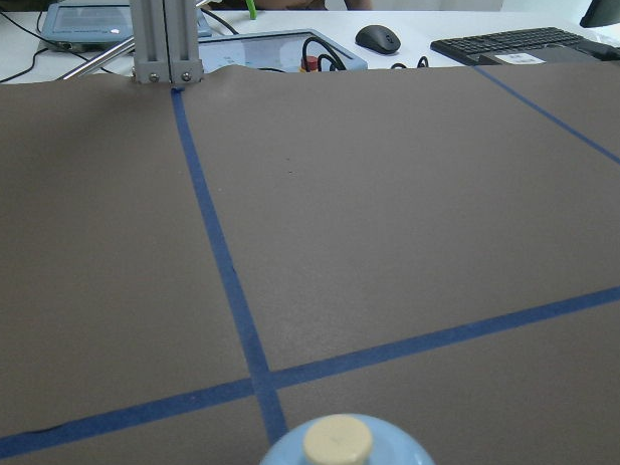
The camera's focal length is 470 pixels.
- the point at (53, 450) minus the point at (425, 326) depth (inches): -2.7
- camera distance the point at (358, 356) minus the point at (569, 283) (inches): -2.3
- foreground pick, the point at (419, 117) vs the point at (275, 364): point at (275, 364)
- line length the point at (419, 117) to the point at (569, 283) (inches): 9.5
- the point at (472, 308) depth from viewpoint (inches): 11.0
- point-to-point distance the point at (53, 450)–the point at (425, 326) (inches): 7.5
